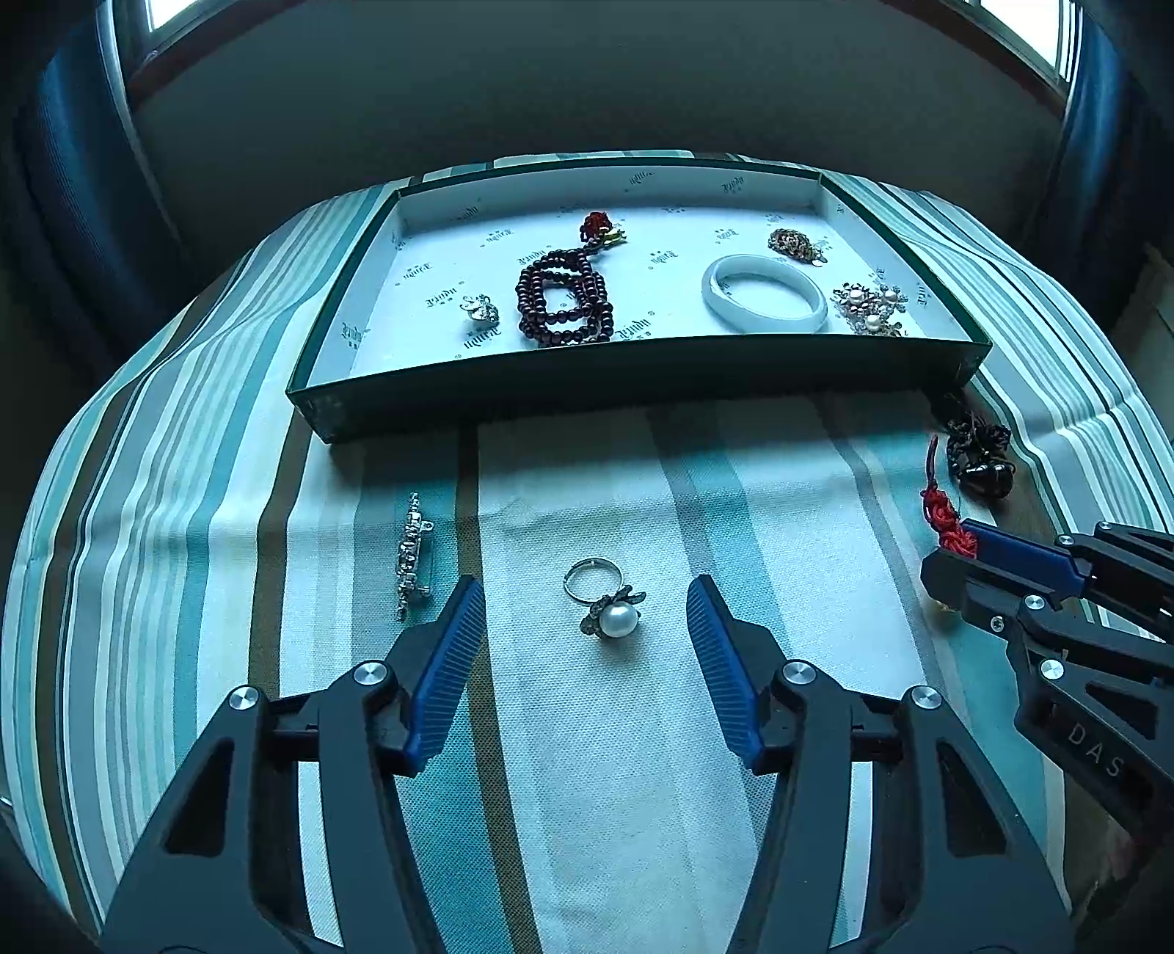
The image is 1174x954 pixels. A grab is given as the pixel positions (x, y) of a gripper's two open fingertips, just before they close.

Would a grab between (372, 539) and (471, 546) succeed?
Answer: Yes

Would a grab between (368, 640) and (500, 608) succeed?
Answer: No

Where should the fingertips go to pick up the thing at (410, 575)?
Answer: [[379, 553], [461, 556]]

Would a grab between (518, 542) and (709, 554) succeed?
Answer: No

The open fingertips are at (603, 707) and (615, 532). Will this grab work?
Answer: Yes

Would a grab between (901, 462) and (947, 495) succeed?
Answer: Yes

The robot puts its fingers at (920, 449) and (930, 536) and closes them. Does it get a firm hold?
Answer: No

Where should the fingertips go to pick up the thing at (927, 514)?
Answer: [[886, 466], [961, 513]]

